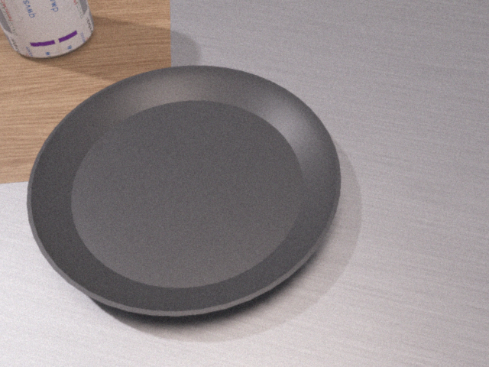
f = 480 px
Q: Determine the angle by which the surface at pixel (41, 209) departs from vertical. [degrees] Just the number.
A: 52
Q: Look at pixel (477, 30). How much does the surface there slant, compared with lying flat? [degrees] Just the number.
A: 0
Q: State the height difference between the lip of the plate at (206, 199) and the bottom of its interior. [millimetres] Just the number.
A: 14
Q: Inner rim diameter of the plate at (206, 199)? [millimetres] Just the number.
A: 175
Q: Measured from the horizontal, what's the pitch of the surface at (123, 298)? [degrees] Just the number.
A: 39
